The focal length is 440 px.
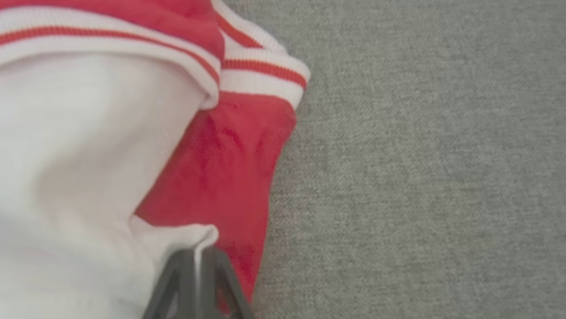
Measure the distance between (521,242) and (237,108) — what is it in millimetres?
90

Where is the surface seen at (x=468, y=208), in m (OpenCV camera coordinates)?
(0.053, 0.015, 0.135)

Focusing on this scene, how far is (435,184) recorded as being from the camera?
0.452ft

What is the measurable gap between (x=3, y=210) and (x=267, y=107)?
8.1 cm

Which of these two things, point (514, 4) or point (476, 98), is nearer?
point (476, 98)

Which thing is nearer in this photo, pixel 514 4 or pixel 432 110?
pixel 432 110

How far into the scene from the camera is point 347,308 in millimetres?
115

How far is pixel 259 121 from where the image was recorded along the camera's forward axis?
0.134 metres

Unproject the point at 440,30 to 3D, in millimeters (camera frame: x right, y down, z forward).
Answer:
(53, -43, 171)

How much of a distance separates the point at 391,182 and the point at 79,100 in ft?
0.294

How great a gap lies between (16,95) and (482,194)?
5.07 inches

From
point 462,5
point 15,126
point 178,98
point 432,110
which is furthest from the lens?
point 462,5

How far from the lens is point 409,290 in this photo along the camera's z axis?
4.74 inches

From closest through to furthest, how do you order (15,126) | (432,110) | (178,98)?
1. (15,126)
2. (178,98)
3. (432,110)

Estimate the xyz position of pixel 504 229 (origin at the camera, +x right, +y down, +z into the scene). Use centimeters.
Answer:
(6.3, 2.1, 13.3)

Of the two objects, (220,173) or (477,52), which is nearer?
(220,173)

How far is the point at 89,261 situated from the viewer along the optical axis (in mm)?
91

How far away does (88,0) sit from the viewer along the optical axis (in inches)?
4.43

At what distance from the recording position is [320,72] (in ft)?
0.510

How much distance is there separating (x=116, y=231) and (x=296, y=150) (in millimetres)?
62

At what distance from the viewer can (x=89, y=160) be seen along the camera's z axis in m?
0.098

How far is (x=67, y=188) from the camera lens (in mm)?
94
